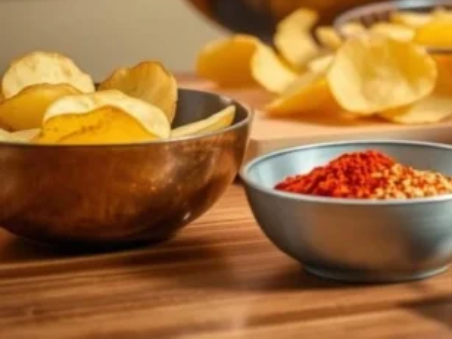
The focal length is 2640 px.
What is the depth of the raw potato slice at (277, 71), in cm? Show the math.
Opposite edges: (256, 44), (294, 81)
Physical size ≈ 3.3 cm
Apparent size = √((294 − 256)² + (81 − 44)²) = 53 px
Depth = focal length × physical size ÷ apparent size = 2640 × 3.3 ÷ 53 = 164.4 cm
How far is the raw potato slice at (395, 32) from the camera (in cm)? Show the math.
Opposite edges: (371, 26), (414, 36)
Physical size ≈ 2.8 cm
Apparent size = √((414 − 371)² + (36 − 26)²) = 44 px
Depth = focal length × physical size ÷ apparent size = 2640 × 2.8 ÷ 44 = 168.0 cm
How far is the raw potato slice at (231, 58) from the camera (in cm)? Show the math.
Opposite edges: (195, 61), (251, 61)
Physical size ≈ 3.5 cm
Apparent size = 251 − 195 = 56 px
Depth = focal length × physical size ÷ apparent size = 2640 × 3.5 ÷ 56 = 165.0 cm
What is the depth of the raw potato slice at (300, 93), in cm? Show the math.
Opposite edges: (264, 109), (332, 94)
Physical size ≈ 4.0 cm
Apparent size = √((332 − 264)² + (109 − 94)²) = 70 px
Depth = focal length × physical size ÷ apparent size = 2640 × 4.0 ÷ 70 = 150.9 cm
